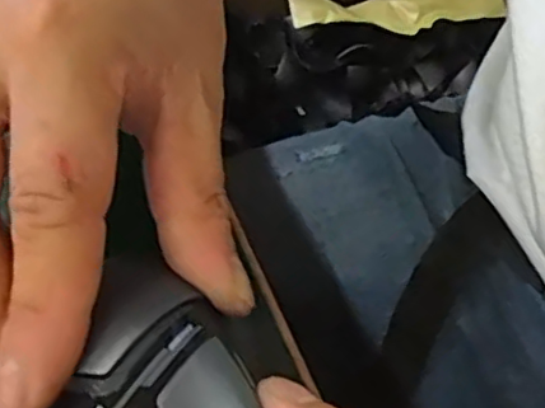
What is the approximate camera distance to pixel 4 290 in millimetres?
189

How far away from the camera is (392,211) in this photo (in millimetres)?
406

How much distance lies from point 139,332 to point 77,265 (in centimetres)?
2.3

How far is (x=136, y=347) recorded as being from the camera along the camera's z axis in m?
0.19

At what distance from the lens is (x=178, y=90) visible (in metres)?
0.22

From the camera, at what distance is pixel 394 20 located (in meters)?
0.90

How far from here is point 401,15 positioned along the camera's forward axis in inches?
35.55

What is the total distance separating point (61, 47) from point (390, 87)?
75.0cm

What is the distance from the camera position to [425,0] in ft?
2.98

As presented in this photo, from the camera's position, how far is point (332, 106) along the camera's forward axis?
871 mm

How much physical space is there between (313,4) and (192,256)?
0.69 m

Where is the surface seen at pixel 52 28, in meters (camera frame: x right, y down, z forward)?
(-0.053, -0.042, 0.183)

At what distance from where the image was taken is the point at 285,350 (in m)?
0.23

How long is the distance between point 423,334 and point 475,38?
2.089ft

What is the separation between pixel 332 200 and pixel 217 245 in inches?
8.09

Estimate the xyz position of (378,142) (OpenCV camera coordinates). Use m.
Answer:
(0.061, -0.035, 0.429)

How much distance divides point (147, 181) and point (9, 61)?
5.1cm

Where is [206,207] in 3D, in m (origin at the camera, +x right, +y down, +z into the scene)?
(-0.019, 0.001, 0.218)
